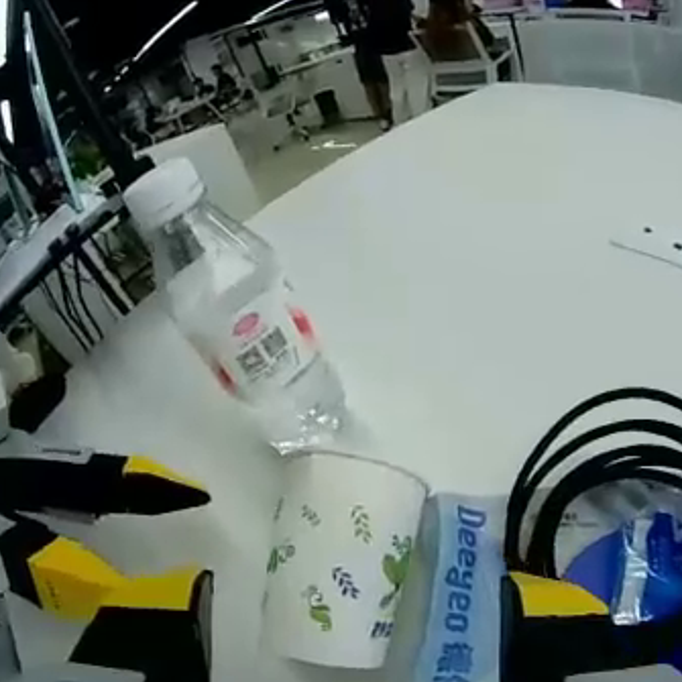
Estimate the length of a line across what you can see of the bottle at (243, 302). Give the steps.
Real size ≈ 5.1 cm
Opposite edges: (185, 333), (286, 281)
Size in pixels = √((286 − 185)² + (333 − 281)²) = 114 px
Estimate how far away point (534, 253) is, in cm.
31.4
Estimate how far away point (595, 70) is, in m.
1.54
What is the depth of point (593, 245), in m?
0.30
